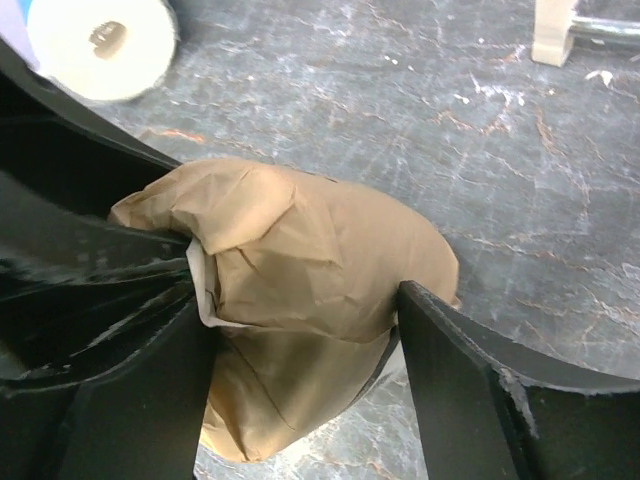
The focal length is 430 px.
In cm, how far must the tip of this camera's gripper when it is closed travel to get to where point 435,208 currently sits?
13.0

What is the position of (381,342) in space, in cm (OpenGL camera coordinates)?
(2.1, -3.5, -15.0)

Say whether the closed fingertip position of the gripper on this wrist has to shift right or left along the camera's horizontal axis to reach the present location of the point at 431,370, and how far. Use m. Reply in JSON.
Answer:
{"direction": "right", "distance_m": 0.032}

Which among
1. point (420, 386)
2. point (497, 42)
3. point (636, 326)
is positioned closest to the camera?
point (420, 386)

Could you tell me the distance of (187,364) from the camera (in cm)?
10.8

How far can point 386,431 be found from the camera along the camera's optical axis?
0.745 feet

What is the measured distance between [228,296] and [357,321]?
41mm

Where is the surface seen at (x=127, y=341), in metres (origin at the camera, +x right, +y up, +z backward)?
(-0.041, -0.022, -0.091)

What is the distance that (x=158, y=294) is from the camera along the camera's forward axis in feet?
0.400

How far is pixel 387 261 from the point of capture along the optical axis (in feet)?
0.489

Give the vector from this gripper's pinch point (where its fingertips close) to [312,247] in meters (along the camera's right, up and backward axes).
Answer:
(0.001, 0.015, 0.020)

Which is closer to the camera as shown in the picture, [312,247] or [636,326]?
[312,247]

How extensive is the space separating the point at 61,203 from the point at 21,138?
0.028 m

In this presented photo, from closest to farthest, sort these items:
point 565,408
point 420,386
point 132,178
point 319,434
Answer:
point 565,408
point 420,386
point 132,178
point 319,434

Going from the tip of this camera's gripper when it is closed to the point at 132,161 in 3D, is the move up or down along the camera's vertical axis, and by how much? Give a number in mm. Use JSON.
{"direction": "up", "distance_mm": 43}

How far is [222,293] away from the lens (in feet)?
0.428

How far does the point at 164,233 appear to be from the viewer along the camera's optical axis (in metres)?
0.127

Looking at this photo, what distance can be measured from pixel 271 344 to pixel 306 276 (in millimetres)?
26

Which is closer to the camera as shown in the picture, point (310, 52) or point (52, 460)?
point (52, 460)

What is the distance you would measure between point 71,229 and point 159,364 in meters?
0.036

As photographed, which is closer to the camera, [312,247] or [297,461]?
[312,247]

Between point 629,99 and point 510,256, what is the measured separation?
0.334ft

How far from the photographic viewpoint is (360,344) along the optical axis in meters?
0.141

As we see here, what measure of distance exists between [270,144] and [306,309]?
0.213 metres

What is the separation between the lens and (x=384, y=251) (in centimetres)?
14.9

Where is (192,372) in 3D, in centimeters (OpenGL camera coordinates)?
(-3.4, -3.5, -11.3)

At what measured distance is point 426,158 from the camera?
0.865 ft
